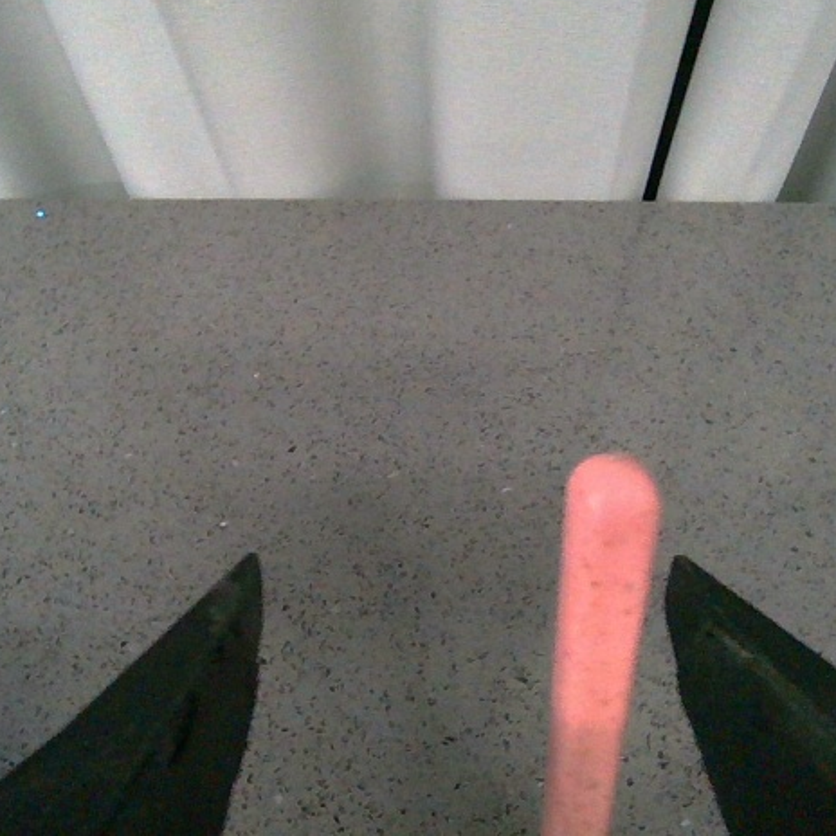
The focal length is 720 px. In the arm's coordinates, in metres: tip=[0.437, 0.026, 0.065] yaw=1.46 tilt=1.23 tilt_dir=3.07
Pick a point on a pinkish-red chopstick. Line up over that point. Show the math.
Pinkish-red chopstick: pixel (600, 645)
Going straight down, the gripper lands at: (464, 817)
Error right in the image: about 0.014 m
Error up in the image: about -0.024 m, ignoring height (the point only appears above the landing spot because of the viewpoint)
Image right, in the arm's axes = (cos(yaw), sin(yaw)) = (cos(1.46), sin(1.46)) = (0.111, 0.994)
Image up, in the arm's axes = (-sin(yaw), cos(yaw)) = (-0.994, 0.111)
Move = error right * image right + error up * image up = 0.014 * (0.111, 0.994) + (-0.024) * (-0.994, 0.111) = (0.025, 0.011) m
New position = tip + move = (0.437, 0.026) + (0.025, 0.011) = (0.462, 0.037) m
Length of the move = sqrt(0.025^2 + 0.011^2) = 0.027 m
Lined up to begin with (within 0.02 m)? 0.027 >= 0.02, so no
